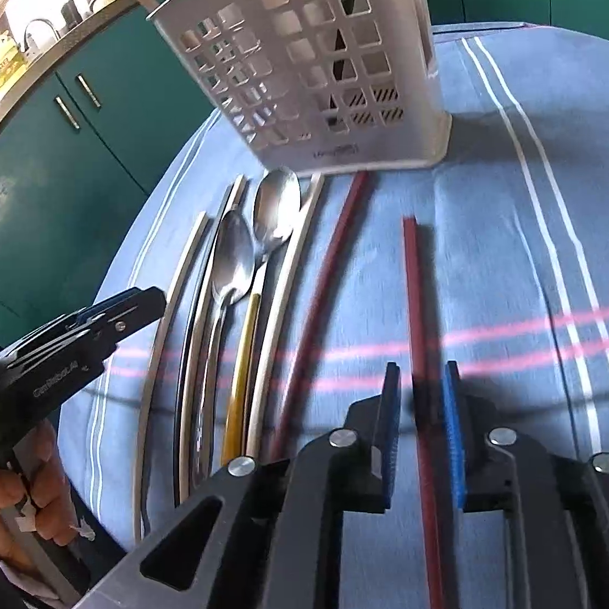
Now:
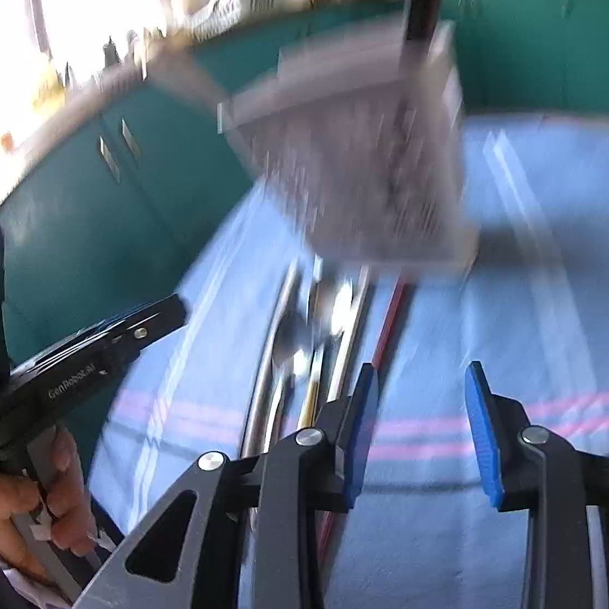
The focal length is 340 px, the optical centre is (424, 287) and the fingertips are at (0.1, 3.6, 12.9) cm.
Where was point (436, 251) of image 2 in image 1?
[399, 144]
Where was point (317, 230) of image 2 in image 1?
[259, 127]
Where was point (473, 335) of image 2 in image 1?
[443, 235]
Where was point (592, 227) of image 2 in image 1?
[583, 118]
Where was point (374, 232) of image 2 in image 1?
[325, 128]
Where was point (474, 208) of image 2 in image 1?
[445, 100]
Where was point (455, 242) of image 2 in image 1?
[421, 132]
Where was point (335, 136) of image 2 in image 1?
[273, 22]
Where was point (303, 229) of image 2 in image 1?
[248, 135]
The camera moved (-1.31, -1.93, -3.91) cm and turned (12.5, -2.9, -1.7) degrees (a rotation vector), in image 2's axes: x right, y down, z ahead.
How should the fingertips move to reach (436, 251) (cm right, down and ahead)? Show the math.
In image 1: (399, 144)
Lens distortion: too large to triangulate
Depth by eye ≈ 23.6 cm
Right of the camera = (x - centre x) · depth / focal length = (436 - 424) · 23.6 / 340 = 0.8 cm
Down from the camera = (y - centre y) · depth / focal length = (251 - 287) · 23.6 / 340 = -2.5 cm
Offset = (right, down, depth) - fingertips = (0.8, -2.5, 23.6) - (0.1, 3.6, 12.9) = (0.7, -6.1, 10.7) cm
Between the fingers? no
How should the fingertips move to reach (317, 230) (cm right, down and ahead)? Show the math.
In image 1: (259, 127)
Lens distortion: too large to triangulate
Depth by eye ≈ 24.4 cm
Right of the camera ≈ -8.0 cm
Down from the camera ≈ -4.3 cm
Offset = (right, down, depth) - fingertips = (-8.0, -4.3, 24.4) - (0.1, 3.6, 12.9) = (-8.1, -7.9, 11.5) cm
Between the fingers? no
